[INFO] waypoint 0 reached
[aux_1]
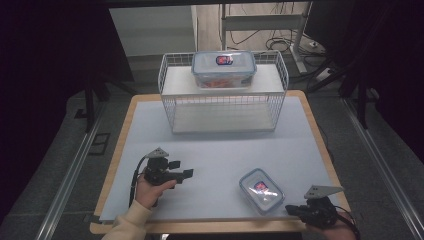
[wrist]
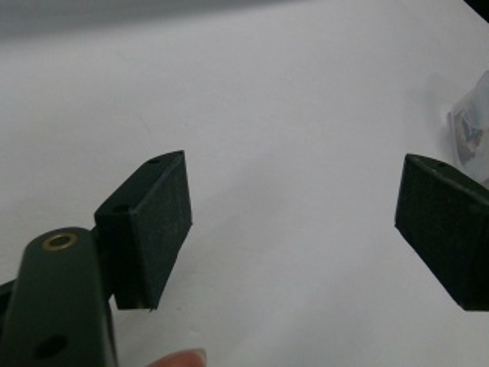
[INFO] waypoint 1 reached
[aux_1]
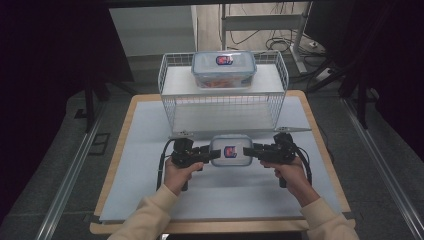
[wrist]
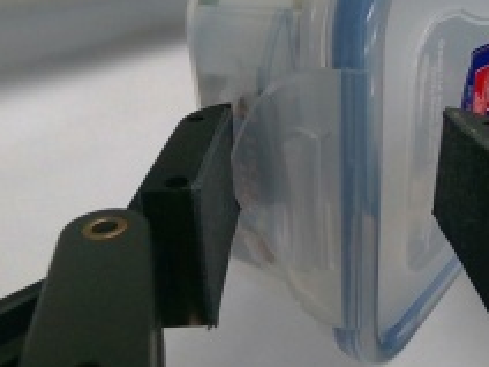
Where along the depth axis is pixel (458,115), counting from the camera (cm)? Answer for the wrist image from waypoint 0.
Roughly 24.0 cm from the viewpoint.
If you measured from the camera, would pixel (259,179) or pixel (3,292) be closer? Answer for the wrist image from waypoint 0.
The closer one is pixel (3,292).
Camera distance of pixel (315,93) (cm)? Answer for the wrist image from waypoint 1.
About 9.8 cm from the camera.
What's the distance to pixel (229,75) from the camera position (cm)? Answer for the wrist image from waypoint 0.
It's roughly 20.4 cm from the lens.
